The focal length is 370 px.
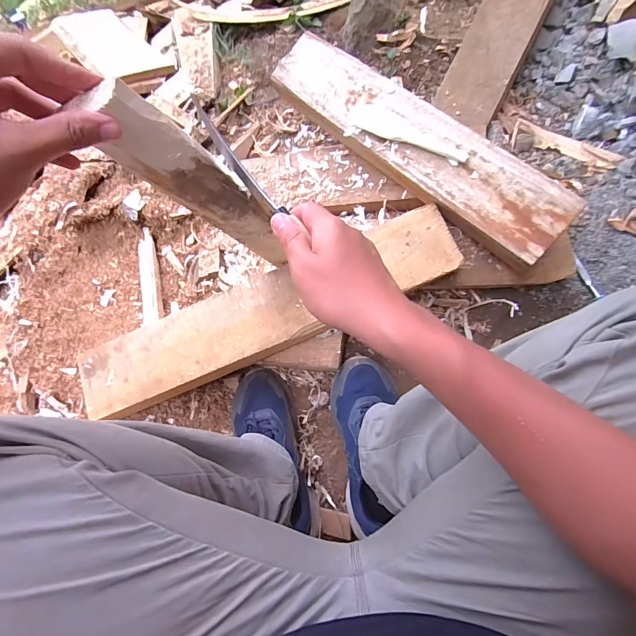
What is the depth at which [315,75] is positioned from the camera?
0.659 m

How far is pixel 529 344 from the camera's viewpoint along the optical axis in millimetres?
373

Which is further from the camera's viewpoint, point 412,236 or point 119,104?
point 412,236

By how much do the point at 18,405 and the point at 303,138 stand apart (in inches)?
30.57

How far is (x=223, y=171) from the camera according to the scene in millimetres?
349

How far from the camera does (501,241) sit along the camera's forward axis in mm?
523

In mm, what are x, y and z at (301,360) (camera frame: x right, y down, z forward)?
(-28, 71, 616)

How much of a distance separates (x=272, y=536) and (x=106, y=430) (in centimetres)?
19.9

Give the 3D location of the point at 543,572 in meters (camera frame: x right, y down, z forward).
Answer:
(0.180, 0.204, 0.294)

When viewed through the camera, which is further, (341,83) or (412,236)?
(341,83)

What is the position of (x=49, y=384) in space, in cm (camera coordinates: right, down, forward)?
(-48.8, 12.0, 66.7)

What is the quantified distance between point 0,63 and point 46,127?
3.5 centimetres

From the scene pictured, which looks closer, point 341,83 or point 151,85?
point 341,83

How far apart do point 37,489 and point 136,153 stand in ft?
0.821

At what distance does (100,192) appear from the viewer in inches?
30.79

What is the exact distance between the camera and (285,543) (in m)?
0.388

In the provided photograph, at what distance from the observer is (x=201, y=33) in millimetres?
967

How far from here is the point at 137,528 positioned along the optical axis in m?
0.282

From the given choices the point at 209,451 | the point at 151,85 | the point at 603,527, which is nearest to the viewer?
the point at 603,527

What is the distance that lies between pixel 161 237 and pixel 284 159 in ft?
0.966

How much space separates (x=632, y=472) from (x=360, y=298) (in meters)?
0.192

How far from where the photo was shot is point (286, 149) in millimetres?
824

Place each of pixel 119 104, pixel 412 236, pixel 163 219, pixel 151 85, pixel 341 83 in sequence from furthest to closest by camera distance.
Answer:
pixel 151 85, pixel 163 219, pixel 341 83, pixel 412 236, pixel 119 104
